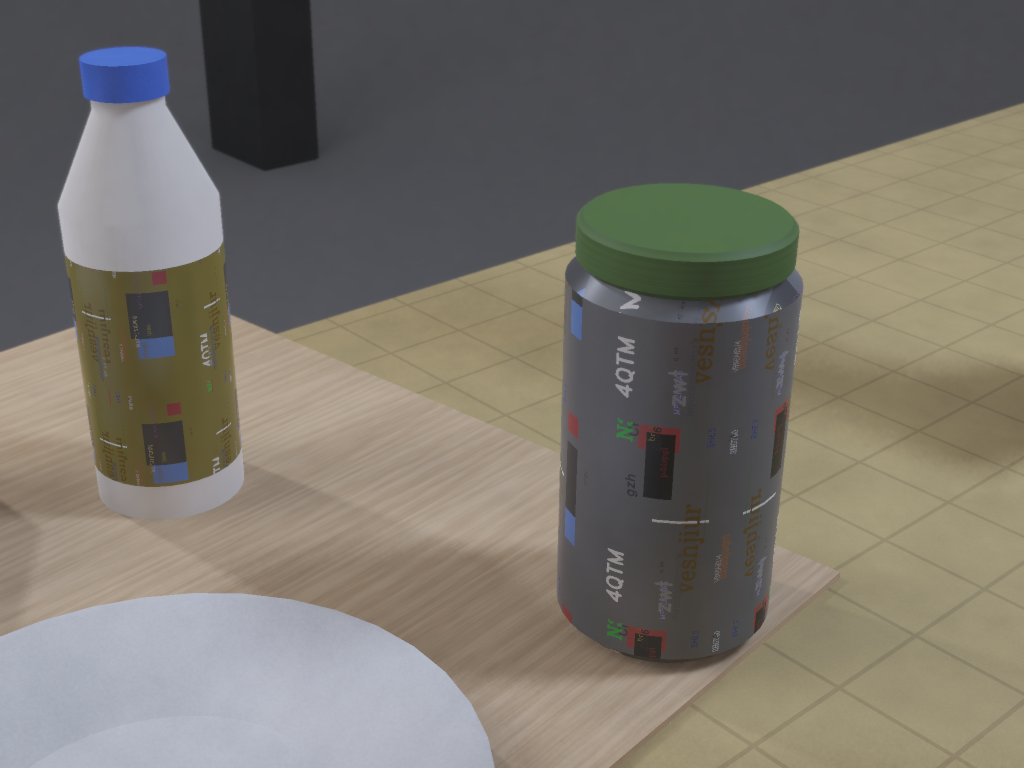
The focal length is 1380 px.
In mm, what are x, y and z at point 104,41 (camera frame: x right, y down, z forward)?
(-1185, -996, 4019)

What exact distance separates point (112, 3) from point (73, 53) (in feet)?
2.365

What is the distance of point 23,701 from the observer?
1.398ft

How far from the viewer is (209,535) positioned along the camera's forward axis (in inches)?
21.02

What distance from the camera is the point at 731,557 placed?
17.49 inches

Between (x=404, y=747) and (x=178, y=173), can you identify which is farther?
(x=178, y=173)

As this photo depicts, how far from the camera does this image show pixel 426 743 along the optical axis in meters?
0.405

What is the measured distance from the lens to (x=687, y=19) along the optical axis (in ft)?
14.332

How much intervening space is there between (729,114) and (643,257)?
10.040ft

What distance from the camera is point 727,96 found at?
351.3cm

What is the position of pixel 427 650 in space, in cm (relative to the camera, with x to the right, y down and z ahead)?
(-2.9, 9.1, 47.0)

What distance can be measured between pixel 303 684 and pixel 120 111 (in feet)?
0.692

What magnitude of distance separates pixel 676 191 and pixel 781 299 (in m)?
0.057

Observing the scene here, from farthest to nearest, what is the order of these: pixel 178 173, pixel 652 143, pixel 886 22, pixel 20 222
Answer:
pixel 886 22 → pixel 652 143 → pixel 20 222 → pixel 178 173

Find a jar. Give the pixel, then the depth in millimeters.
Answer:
(675,416), 418 millimeters

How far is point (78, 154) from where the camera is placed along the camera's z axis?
499 millimetres

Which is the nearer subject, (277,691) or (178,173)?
(277,691)

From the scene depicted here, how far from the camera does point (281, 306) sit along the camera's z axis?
89.39 inches
